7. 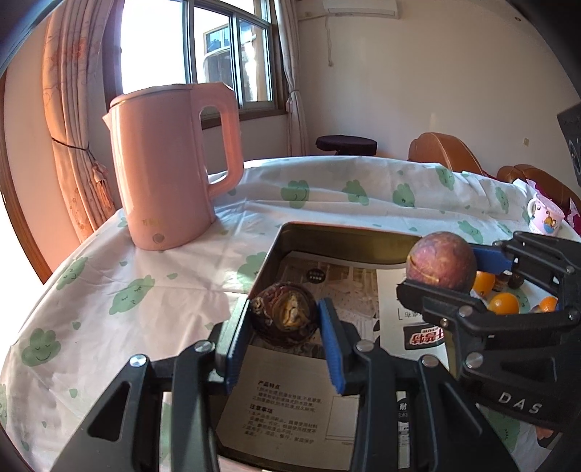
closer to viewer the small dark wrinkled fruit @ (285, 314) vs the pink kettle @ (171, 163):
The small dark wrinkled fruit.
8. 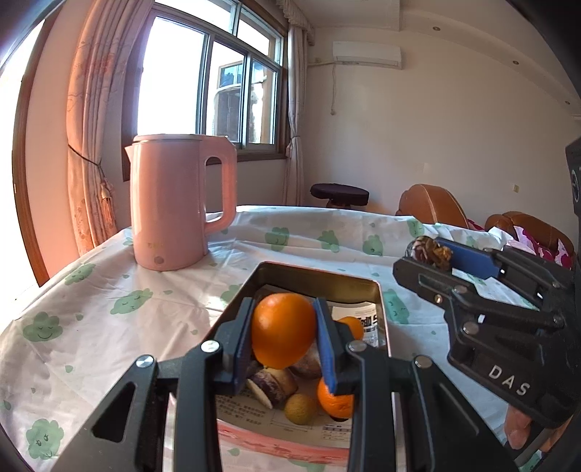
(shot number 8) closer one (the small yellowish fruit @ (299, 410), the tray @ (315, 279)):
The small yellowish fruit.
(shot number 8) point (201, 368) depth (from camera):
63 mm.
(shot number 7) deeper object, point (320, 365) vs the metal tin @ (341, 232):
The metal tin @ (341, 232).
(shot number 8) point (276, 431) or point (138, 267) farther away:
Point (138, 267).
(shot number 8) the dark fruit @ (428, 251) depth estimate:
114 mm.
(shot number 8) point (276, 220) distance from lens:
431 mm.
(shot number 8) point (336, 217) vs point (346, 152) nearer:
Point (336, 217).
